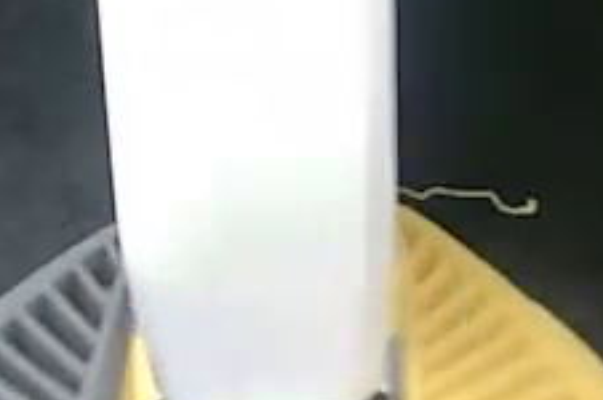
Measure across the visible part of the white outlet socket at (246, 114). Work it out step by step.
Physical size ≈ 2.4 cm
Endpoints: (108, 119), (396, 110)
Apparent size = √((396 - 108)² + (119 - 110)²) = 288 px
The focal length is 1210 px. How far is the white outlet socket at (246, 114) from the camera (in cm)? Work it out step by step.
Depth = focal length × physical size / apparent size = 1210 × 2.4 / 288 = 10.1 cm
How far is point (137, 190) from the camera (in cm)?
10.4
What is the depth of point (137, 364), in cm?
10.9
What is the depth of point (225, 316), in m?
0.107
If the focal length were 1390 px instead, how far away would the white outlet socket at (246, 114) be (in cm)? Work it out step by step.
Depth = focal length × physical size / apparent size = 1390 × 2.4 / 288 = 11.6 cm
